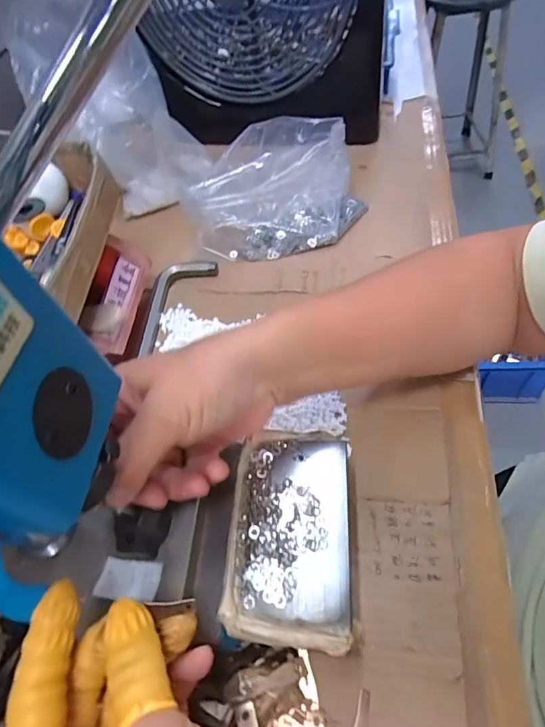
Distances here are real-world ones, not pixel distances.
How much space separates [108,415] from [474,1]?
160.9cm

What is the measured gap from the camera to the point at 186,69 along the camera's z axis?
1.775 ft

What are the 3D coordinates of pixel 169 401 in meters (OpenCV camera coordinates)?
(-0.049, 0.018, 0.217)

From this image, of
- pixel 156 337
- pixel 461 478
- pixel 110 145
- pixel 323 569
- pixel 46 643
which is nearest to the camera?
pixel 46 643

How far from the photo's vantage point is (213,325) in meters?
0.406

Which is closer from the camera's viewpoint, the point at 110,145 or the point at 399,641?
the point at 399,641

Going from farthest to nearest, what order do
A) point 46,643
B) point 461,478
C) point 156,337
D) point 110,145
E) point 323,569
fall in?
point 110,145 > point 156,337 > point 461,478 > point 323,569 > point 46,643

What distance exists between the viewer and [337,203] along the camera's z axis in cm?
45.1

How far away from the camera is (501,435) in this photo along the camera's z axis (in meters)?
1.055

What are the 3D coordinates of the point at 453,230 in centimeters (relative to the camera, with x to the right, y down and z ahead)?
(19.0, -14.0, 45.9)

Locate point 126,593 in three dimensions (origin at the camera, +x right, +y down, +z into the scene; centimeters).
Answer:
(-7.7, 12.2, 23.8)

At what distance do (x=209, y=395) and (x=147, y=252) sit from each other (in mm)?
365

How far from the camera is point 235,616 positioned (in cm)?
23.4

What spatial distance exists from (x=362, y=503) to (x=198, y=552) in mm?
112

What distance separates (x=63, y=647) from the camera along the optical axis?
0.176 meters

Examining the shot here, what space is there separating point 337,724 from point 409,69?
31.34 inches

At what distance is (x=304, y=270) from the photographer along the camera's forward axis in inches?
17.04

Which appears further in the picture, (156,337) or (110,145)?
(110,145)

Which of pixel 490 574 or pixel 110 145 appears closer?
pixel 490 574

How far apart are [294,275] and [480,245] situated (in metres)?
0.185

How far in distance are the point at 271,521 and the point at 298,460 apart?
41 millimetres

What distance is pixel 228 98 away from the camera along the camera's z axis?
0.556 meters

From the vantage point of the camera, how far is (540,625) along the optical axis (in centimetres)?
28.9
